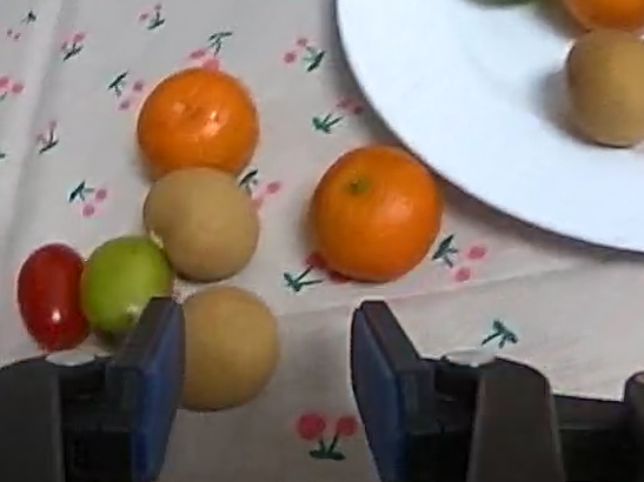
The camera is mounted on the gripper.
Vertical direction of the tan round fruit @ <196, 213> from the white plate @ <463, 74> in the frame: down
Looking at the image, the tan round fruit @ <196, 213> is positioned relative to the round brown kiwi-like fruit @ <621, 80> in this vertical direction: down.
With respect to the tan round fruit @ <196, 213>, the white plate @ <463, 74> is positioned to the right in the frame.
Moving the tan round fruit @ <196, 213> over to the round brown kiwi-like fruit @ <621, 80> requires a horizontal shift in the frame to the right.
